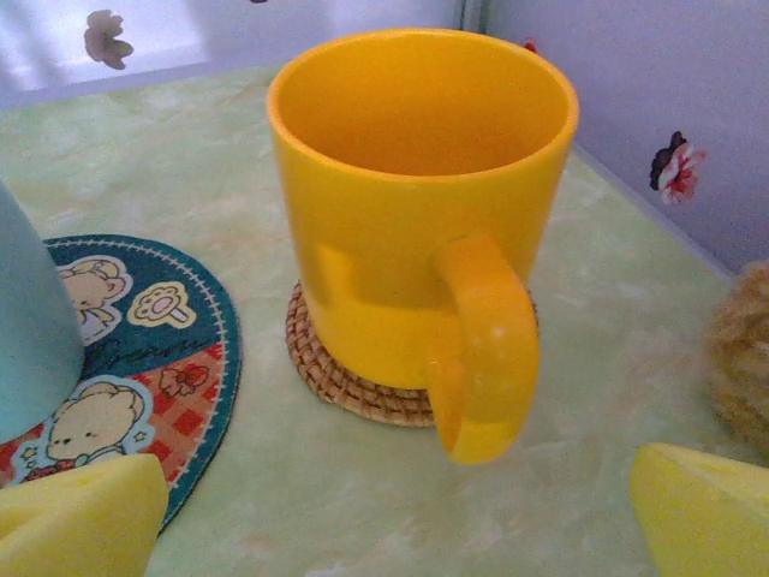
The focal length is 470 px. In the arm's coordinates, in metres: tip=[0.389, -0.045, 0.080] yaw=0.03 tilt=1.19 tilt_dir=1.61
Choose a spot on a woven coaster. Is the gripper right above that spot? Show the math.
Woven coaster: pixel (380, 403)
Where the gripper would land: (400, 562)
Offset right in the image ≈ -0.006 m
Offset up in the image ≈ 0.051 m
Image right, in the arm's axes = (cos(yaw), sin(yaw)) = (cos(0.03), sin(0.03)) = (1.000, 0.030)
Image up, in the arm's axes = (-sin(yaw), cos(yaw)) = (-0.030, 1.000)
Move = offset right × image right + offset up × image up = -0.006 × (1.000, 0.030) + 0.051 × (-0.030, 1.000) = (-0.008, 0.051) m
Goal = tip + move = (0.389, -0.045) + (-0.008, 0.051) = (0.381, 0.006) m
Distance to move = √((-0.008)² + 0.051²) = 0.052 m
Lined up (within 0.02 m)? 0.052 ≥ 0.02, so no
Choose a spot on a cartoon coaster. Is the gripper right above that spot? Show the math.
Cartoon coaster: pixel (156, 391)
Where the gripper would land: (400, 562)
Offset right in the image ≈ -0.092 m
Offset up in the image ≈ 0.058 m
Image right, in the arm's axes = (cos(yaw), sin(yaw)) = (cos(0.03), sin(0.03)) = (1.000, 0.030)
Image up, in the arm's axes = (-sin(yaw), cos(yaw)) = (-0.030, 1.000)
Move = offset right × image right + offset up × image up = -0.092 × (1.000, 0.030) + 0.058 × (-0.030, 1.000) = (-0.094, 0.055) m
Goal = tip + move = (0.389, -0.045) + (-0.094, 0.055) = (0.295, 0.010) m
Distance to move = √((-0.094)² + 0.055²) = 0.109 m
Lined up (within 0.02 m)? 0.109 ≥ 0.02, so no
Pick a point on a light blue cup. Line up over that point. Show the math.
Light blue cup: pixel (41, 343)
Where the gripper would land: (400, 562)
Offset right in the image ≈ -0.118 m
Offset up in the image ≈ 0.058 m
Image right, in the arm's axes = (cos(yaw), sin(yaw)) = (cos(0.03), sin(0.03)) = (1.000, 0.030)
Image up, in the arm's axes = (-sin(yaw), cos(yaw)) = (-0.030, 1.000)
Move = offset right × image right + offset up × image up = -0.118 × (1.000, 0.030) + 0.058 × (-0.030, 1.000) = (-0.120, 0.054) m
Goal = tip + move = (0.389, -0.045) + (-0.120, 0.054) = (0.269, 0.009) m
Distance to move = √((-0.120)² + 0.054²) = 0.132 m
Lined up before moving (within 0.02 m)? 0.132 ≥ 0.02, so no
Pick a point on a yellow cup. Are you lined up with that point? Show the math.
Yellow cup: pixel (423, 141)
Where the gripper would land: (400, 562)
Offset right in the image ≈ 0.011 m
Offset up in the image ≈ 0.108 m
Image right, in the arm's axes = (cos(yaw), sin(yaw)) = (cos(0.03), sin(0.03)) = (1.000, 0.030)
Image up, in the arm's axes = (-sin(yaw), cos(yaw)) = (-0.030, 1.000)
Move = offset right × image right + offset up × image up = 0.011 × (1.000, 0.030) + 0.108 × (-0.030, 1.000) = (0.008, 0.108) m
Goal = tip + move = (0.389, -0.045) + (0.008, 0.108) = (0.397, 0.063) m
Distance to move = √(0.008² + 0.108²) = 0.108 m
Lined up (within 0.02 m)? 0.108 ≥ 0.02, so no
